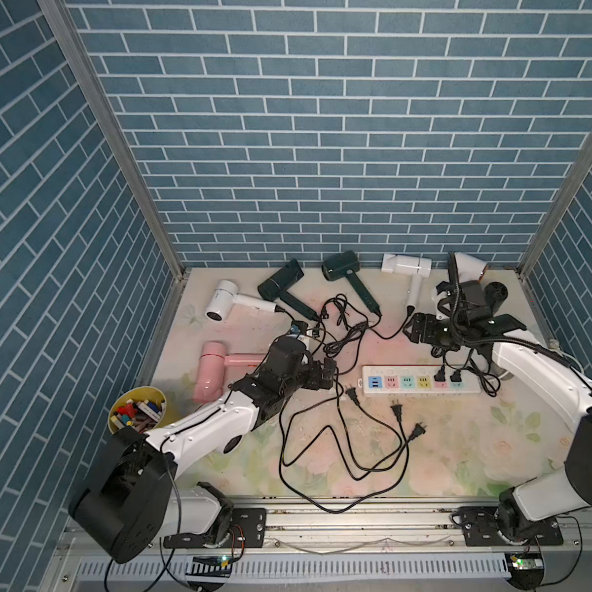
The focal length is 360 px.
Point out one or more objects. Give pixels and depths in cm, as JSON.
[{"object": "dark green slim hair dryer", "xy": [275, 288], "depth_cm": 111.8}]
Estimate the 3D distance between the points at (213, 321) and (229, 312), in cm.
5.4
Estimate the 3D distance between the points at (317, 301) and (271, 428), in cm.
41.7
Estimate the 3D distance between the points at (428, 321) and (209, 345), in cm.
58.2
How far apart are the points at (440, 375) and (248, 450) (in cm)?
50.7
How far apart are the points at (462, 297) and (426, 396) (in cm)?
35.9
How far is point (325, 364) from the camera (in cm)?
79.1
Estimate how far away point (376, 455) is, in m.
0.848
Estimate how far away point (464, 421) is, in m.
0.907
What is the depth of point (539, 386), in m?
0.536
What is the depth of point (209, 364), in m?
0.950
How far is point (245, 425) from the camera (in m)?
0.585
